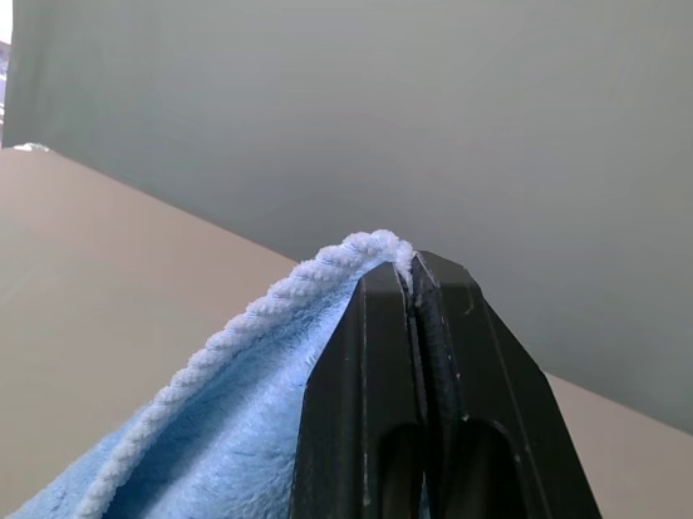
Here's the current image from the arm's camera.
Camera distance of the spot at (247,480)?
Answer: 8.6 centimetres
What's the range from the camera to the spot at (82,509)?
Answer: 9.0 centimetres
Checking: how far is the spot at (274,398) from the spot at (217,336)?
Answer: 1.6 centimetres
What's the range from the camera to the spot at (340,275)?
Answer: 9.4 centimetres
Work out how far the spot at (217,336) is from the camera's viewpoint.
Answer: 9.3 centimetres
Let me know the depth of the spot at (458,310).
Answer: 7.4 centimetres
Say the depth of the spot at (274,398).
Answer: 9.0 centimetres
